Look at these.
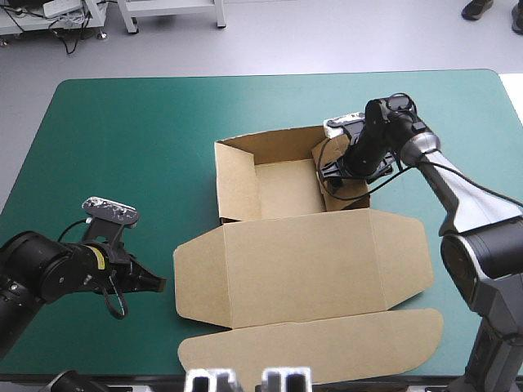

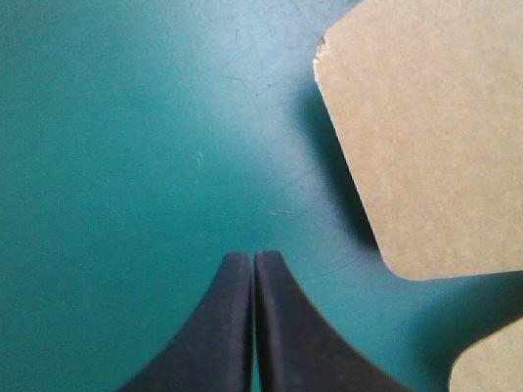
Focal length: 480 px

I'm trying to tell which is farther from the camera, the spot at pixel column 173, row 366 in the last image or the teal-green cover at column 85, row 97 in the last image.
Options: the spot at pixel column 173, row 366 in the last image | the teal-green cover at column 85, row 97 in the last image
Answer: the teal-green cover at column 85, row 97 in the last image
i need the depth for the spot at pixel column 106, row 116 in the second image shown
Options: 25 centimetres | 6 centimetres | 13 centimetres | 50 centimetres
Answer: 25 centimetres
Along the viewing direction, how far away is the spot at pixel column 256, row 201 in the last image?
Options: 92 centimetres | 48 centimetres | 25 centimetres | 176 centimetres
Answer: 25 centimetres
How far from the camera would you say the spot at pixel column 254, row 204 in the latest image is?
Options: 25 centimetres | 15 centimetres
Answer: 25 centimetres
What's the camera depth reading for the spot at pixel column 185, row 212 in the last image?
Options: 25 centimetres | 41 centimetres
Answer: 25 centimetres
